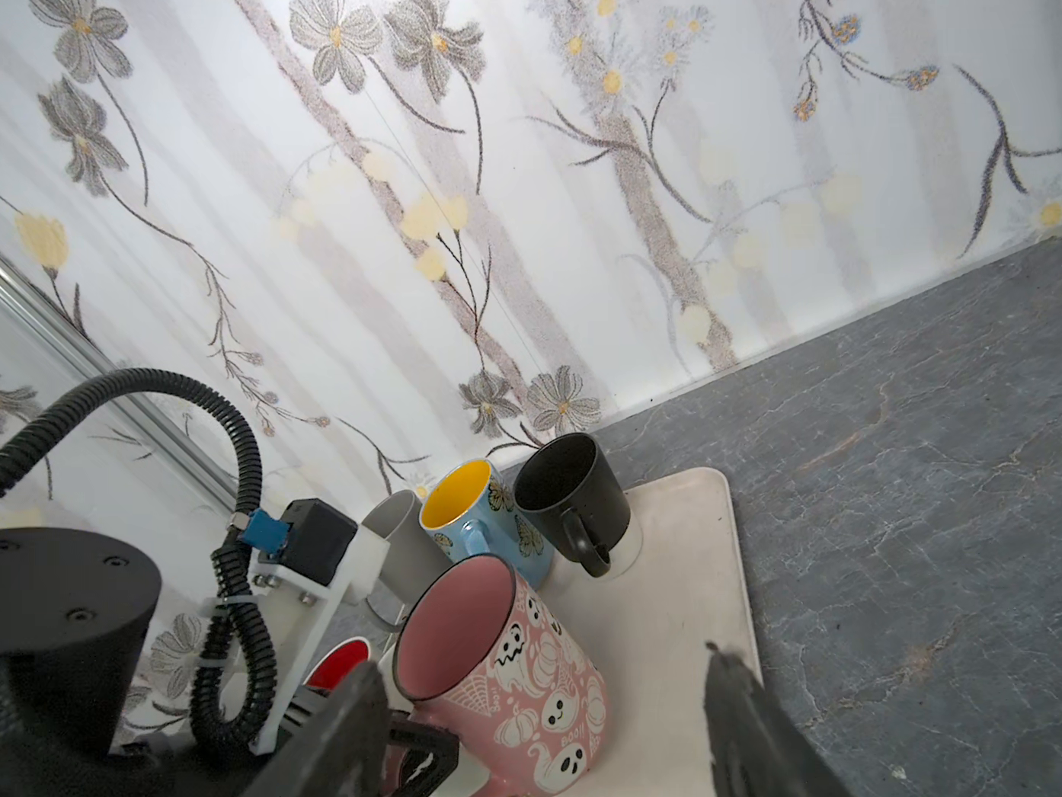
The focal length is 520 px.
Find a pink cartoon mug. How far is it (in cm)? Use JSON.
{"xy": [494, 674], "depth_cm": 27.9}
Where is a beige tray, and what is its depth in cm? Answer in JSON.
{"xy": [641, 620], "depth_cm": 40.8}
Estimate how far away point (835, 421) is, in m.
0.454
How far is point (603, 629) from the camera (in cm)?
42.3
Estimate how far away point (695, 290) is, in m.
0.608
